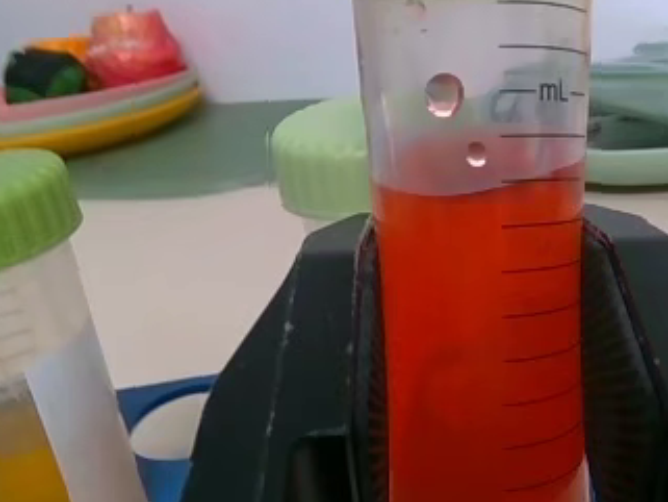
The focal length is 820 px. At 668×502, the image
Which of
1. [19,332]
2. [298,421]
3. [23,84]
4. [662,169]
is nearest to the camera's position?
[298,421]

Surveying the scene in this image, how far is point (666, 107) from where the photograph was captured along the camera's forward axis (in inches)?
14.67

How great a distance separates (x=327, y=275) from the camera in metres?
0.083

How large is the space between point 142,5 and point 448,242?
0.683m

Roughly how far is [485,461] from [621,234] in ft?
0.095

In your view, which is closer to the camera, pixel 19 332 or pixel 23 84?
pixel 19 332

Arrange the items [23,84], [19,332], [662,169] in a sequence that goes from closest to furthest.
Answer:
[19,332] → [662,169] → [23,84]

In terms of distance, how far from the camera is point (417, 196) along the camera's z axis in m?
0.086

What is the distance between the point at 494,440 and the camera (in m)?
0.089

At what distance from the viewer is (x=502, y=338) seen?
86 millimetres

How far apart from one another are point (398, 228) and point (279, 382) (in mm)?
26

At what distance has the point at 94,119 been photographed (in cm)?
60.2

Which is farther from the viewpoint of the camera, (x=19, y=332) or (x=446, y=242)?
(x=19, y=332)

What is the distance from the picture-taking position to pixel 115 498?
0.144 metres

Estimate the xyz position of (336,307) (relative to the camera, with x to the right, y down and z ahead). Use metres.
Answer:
(0.000, 0.005, 0.078)

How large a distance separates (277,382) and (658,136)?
1.179 feet

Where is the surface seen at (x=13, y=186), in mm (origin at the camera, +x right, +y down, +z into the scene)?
(-47, -10, 125)

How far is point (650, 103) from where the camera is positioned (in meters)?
0.377

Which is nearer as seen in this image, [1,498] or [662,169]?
[1,498]

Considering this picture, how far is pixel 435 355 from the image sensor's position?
8.9 centimetres

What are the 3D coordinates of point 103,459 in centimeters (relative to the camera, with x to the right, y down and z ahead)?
(-3.9, 3.5, 14.1)

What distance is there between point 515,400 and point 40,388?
0.261 feet

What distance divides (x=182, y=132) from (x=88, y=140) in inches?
3.00
